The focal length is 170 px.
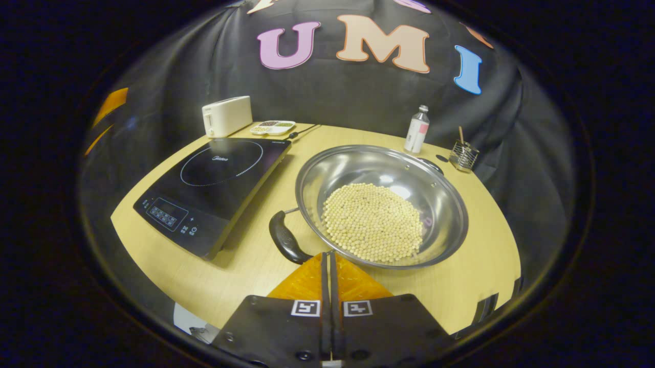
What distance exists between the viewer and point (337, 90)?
21.66 inches

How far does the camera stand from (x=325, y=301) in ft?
0.23

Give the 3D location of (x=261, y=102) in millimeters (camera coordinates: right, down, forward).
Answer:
(-318, -459, 634)

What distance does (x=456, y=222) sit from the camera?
0.19 metres

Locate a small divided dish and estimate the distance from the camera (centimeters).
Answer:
(272, 127), 58.5 centimeters

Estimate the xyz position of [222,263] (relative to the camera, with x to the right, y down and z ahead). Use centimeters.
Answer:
(-15.7, 12.7, 18.2)

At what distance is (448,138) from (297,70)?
29.08 inches

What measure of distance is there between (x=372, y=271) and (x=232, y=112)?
710mm

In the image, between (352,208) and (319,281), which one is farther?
(352,208)

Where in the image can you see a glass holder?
(463, 155)

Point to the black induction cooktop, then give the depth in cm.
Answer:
(215, 186), 24.4 cm

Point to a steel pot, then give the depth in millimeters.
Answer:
[381, 204], 285 millimeters

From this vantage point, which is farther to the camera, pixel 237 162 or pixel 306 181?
pixel 237 162

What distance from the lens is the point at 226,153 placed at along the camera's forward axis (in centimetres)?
34.8

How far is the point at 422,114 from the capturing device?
41.9 centimetres

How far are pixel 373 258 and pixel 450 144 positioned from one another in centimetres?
72.1

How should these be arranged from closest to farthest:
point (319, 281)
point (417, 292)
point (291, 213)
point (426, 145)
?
point (319, 281), point (417, 292), point (291, 213), point (426, 145)

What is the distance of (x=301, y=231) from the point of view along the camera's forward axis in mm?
245

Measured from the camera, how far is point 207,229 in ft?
0.57

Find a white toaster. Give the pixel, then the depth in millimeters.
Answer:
(227,116), 488 millimeters

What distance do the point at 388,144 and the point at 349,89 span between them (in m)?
0.29

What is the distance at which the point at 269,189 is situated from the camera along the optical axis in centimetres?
32.4

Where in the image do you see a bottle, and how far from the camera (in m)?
(417, 130), 0.449 m
